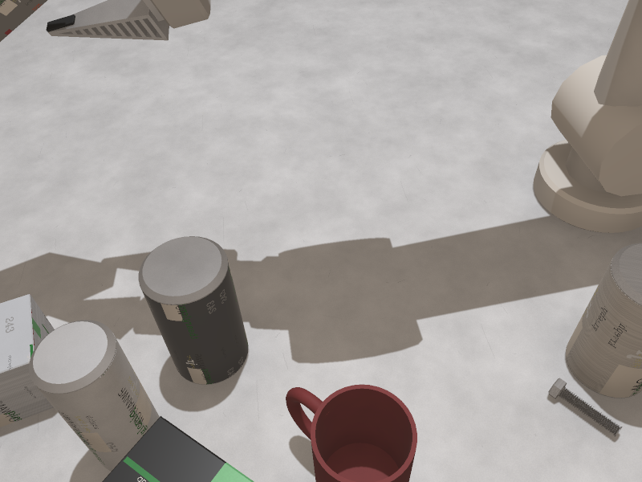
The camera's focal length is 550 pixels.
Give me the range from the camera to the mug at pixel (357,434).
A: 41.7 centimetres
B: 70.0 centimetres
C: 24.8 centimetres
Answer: A
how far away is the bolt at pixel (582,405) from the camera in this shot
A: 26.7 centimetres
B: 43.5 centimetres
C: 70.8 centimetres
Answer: B
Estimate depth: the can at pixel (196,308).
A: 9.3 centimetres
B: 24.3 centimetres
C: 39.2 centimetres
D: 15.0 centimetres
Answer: C
